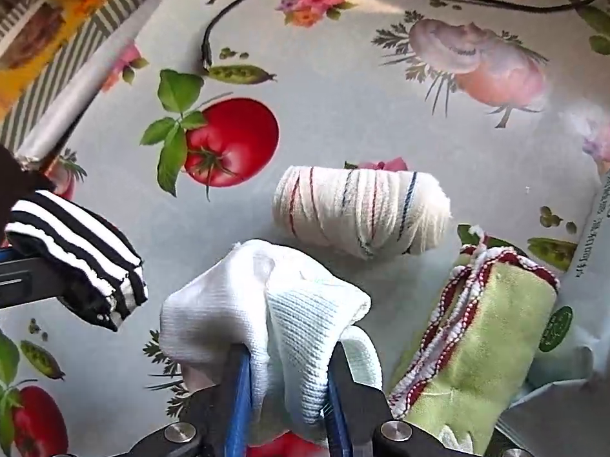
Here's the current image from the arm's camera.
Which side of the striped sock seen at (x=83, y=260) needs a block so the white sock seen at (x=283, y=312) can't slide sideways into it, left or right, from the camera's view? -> Right.
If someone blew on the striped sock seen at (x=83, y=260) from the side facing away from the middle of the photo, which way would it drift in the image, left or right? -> Right.
